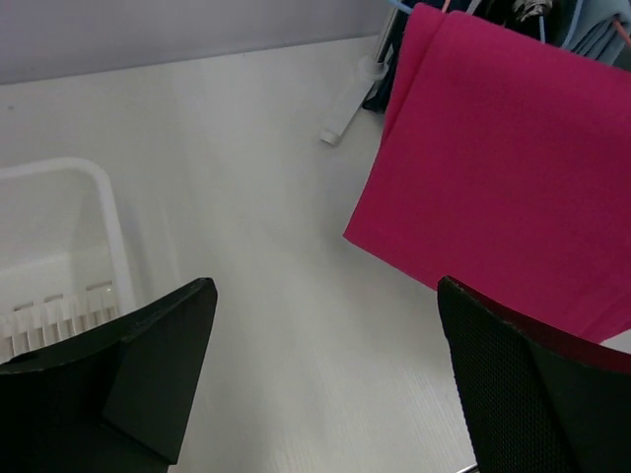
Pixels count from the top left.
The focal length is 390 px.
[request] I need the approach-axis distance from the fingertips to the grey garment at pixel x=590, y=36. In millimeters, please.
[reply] 334 mm
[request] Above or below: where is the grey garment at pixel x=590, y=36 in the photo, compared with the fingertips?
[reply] Above
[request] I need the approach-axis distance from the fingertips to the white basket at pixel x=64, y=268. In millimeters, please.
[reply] 183 mm
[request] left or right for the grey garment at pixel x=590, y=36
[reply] Right
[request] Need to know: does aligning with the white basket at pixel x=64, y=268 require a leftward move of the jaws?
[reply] Yes
